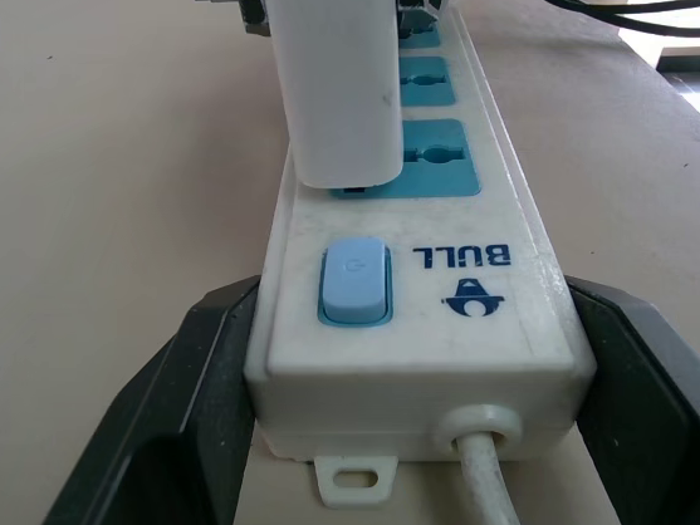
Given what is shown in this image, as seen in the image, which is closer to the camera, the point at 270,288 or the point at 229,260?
the point at 270,288

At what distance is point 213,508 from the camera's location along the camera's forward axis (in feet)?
0.221

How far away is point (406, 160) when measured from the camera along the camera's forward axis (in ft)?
0.404

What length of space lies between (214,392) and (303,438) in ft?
0.098

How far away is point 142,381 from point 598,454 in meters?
0.071

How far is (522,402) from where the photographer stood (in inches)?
3.20

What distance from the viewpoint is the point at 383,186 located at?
111 millimetres

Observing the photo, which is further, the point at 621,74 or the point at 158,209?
the point at 621,74

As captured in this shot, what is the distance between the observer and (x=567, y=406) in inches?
3.22

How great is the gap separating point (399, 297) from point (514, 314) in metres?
0.020

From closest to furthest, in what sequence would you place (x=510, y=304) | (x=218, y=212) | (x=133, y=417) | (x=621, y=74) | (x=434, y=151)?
(x=133, y=417) < (x=510, y=304) < (x=434, y=151) < (x=218, y=212) < (x=621, y=74)

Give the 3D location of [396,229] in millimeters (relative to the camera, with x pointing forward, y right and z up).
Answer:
(101, 10, 7)

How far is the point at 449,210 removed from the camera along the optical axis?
10.4cm

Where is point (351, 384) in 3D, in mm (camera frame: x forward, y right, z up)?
(79, 0, -20)

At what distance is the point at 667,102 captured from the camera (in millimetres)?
197

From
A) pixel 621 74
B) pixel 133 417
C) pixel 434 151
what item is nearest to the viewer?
pixel 133 417

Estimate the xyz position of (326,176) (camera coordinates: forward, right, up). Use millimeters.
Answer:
(106, -5, 18)

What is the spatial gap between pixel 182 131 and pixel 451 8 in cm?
12.0

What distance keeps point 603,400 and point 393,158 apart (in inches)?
2.37

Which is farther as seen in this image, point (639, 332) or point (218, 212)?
point (218, 212)

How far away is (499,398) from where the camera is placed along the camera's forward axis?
0.265 ft

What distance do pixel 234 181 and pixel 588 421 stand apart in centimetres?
13.0

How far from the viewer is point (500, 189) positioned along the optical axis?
10.9cm
